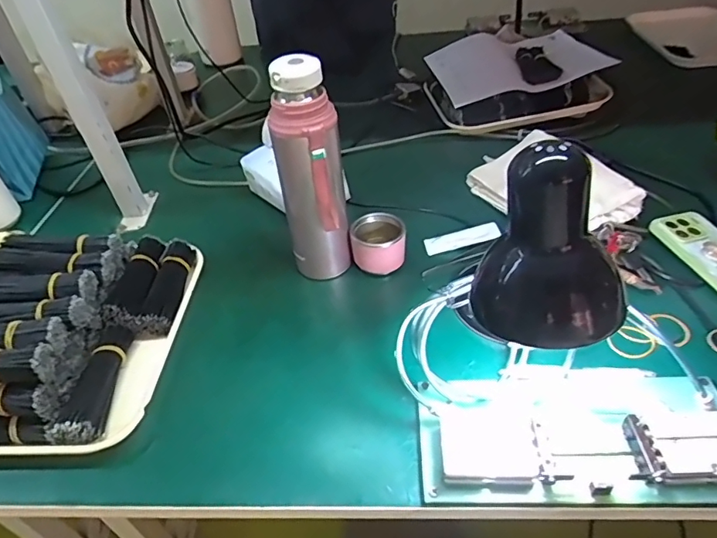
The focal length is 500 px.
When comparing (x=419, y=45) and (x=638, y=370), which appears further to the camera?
(x=419, y=45)

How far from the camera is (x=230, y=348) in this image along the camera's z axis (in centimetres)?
56.8

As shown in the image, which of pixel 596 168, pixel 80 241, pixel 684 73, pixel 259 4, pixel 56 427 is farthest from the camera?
pixel 259 4

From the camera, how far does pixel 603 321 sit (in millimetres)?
367

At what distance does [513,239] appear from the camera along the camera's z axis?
343 mm

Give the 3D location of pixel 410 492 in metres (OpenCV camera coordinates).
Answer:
(0.045, 0.192, 0.425)

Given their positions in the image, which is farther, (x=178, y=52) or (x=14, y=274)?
(x=178, y=52)

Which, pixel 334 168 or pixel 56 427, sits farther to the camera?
pixel 334 168

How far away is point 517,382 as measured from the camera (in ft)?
1.642

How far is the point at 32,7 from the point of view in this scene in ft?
1.868

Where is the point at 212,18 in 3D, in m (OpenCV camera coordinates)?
(-0.344, -0.589, 1.169)

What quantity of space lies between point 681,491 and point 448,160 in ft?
1.822

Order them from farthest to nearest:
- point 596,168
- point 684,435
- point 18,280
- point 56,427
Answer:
point 596,168 → point 18,280 → point 56,427 → point 684,435

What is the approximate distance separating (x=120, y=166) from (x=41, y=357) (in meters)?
0.350

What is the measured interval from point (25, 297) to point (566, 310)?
1.740 feet

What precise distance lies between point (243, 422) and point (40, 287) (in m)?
0.264

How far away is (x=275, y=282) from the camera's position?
0.651 meters

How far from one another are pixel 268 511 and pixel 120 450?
0.538 ft

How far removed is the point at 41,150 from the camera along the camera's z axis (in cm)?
90.4

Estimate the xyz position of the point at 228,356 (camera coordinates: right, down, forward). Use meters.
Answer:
(-0.147, 0.099, 0.558)

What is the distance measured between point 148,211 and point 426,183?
0.437 meters

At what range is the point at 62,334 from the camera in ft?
1.614

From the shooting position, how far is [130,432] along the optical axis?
49.2 centimetres
